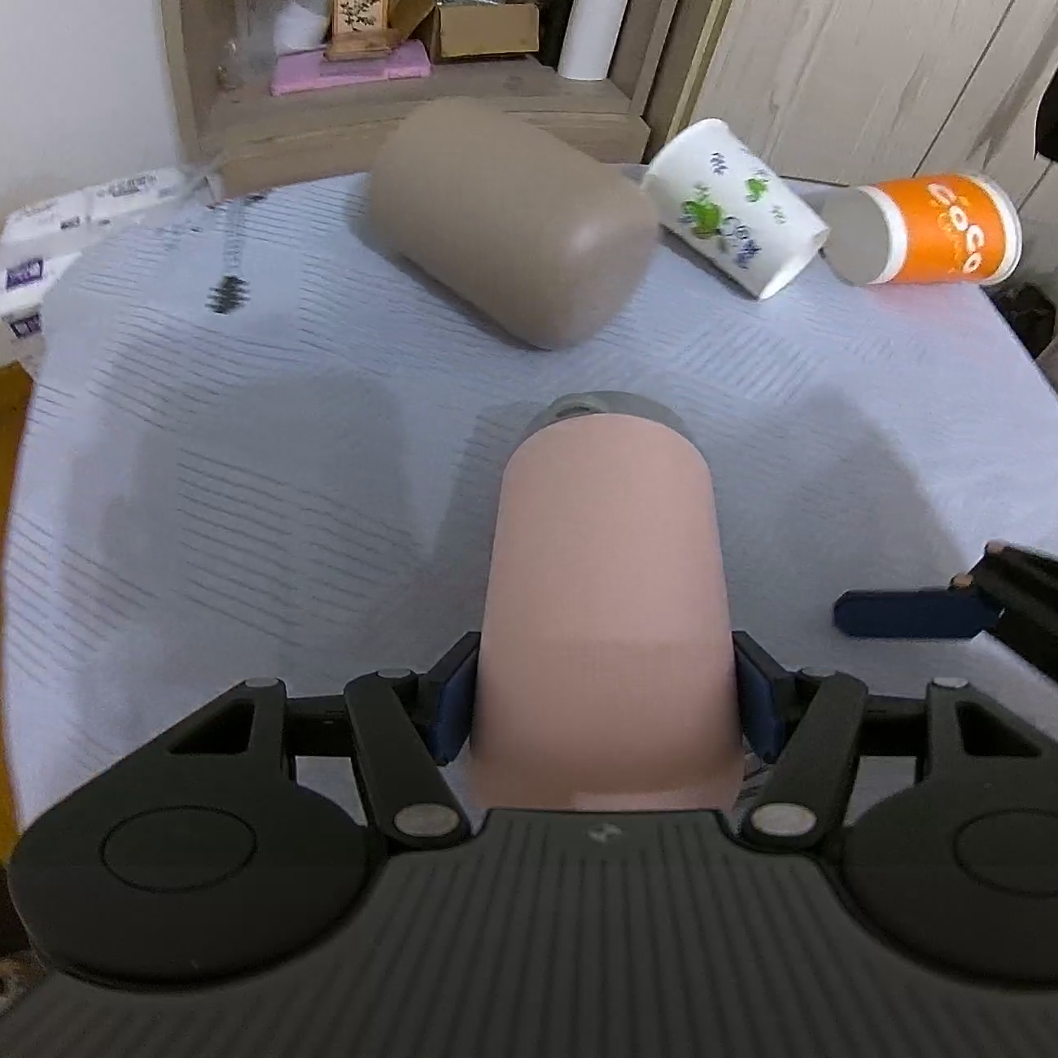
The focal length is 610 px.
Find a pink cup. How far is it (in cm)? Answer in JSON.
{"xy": [606, 587], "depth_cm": 12.5}
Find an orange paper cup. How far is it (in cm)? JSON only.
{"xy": [936, 229], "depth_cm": 29.5}
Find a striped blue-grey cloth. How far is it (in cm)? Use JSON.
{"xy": [268, 456], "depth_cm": 19.8}
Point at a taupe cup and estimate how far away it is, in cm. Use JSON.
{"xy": [513, 220], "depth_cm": 19.6}
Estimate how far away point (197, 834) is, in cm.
4.8
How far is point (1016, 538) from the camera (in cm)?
26.2
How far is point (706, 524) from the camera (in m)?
0.148
